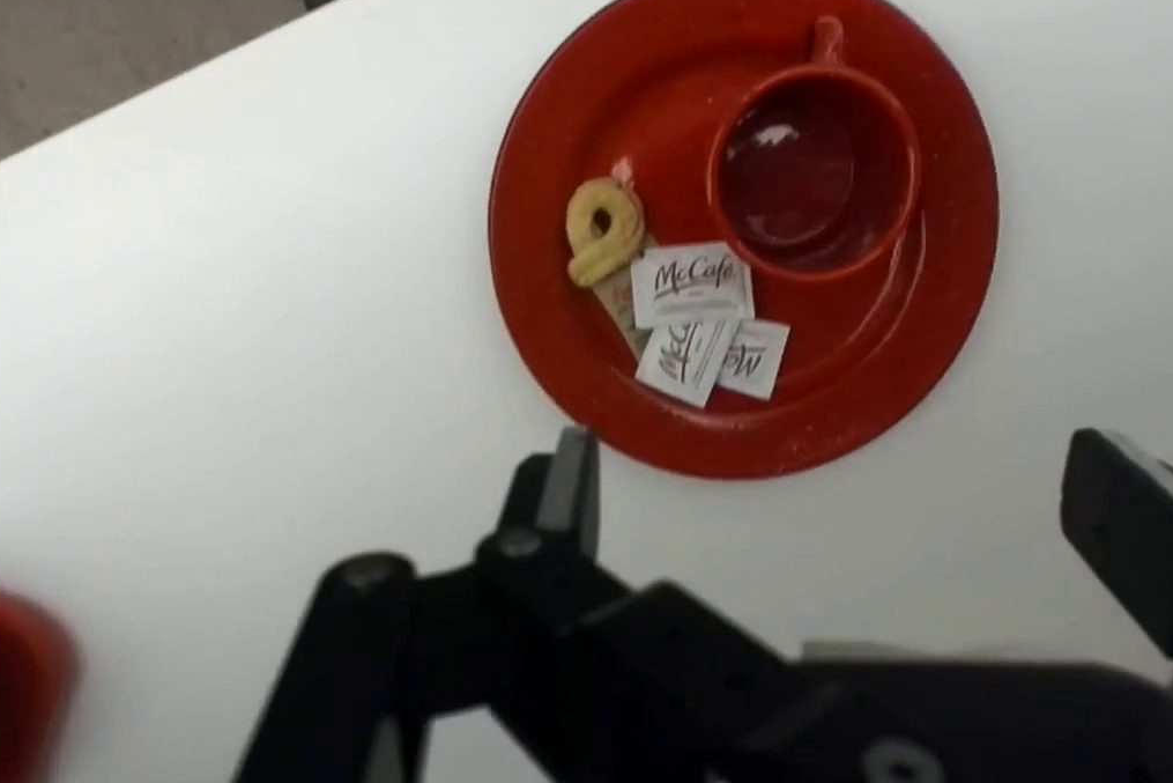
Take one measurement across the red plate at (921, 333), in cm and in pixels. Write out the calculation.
True span: about 26.6 cm
Edge pixels: (489, 213), (998, 229)
Apparent span = sqrt((998 - 489)^2 + (229 - 213)^2) = 509 px
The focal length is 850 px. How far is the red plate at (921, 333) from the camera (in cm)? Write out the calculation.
Depth = focal length * true span / apparent span = 850 * 26.6 / 509 = 44.4 cm
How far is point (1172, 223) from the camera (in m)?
0.458
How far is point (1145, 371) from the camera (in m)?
0.481
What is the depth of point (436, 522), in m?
0.504
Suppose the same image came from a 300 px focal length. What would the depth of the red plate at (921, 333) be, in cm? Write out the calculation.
Depth = focal length * true span / apparent span = 300 * 26.6 / 509 = 15.7 cm
